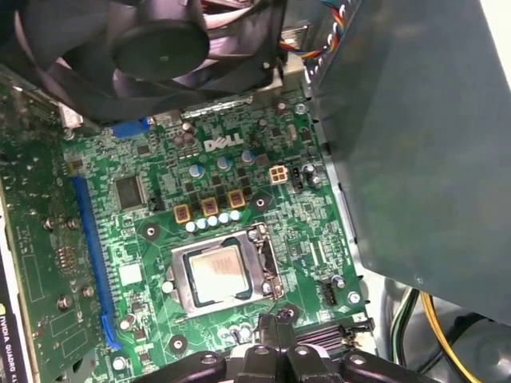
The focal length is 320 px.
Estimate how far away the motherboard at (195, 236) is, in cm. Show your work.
True span: about 16.3 cm
Edges: (91, 257), (338, 209)
Span in the image = sqrt((338 - 91)^2 + (257 - 209)^2) = 252 px
Distance from the camera = focal length * true span / span in the image = 320 * 16.3 / 252 = 20.7 cm
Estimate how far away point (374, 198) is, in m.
0.171
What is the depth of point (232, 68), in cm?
15.3
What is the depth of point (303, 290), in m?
0.209
